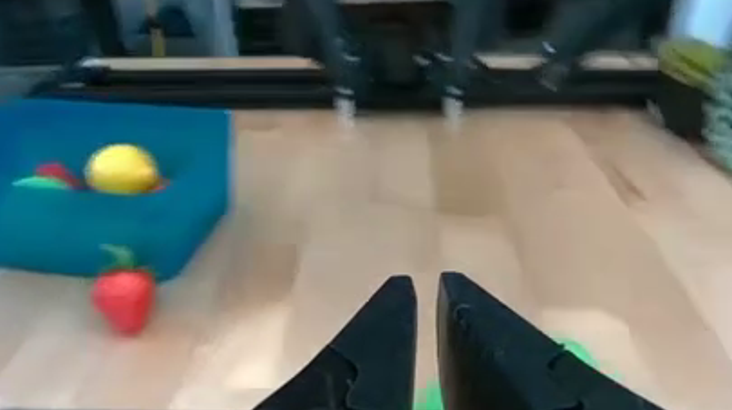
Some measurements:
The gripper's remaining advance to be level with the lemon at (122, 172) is 0.290 meters.
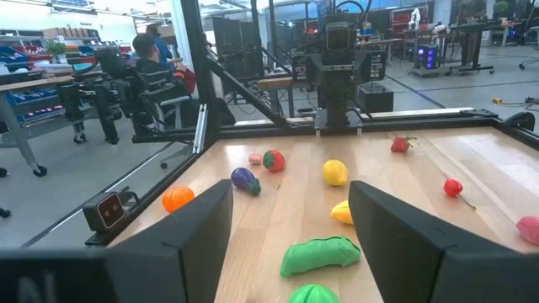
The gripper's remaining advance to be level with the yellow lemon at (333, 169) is 0.332 meters.
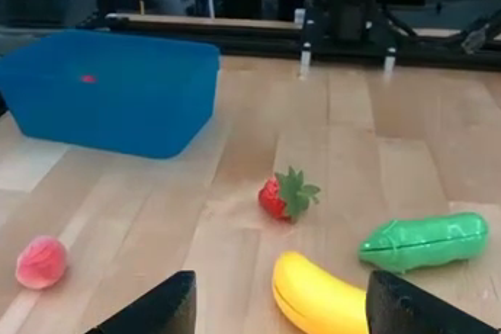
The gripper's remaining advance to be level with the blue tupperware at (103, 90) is 0.298 meters.
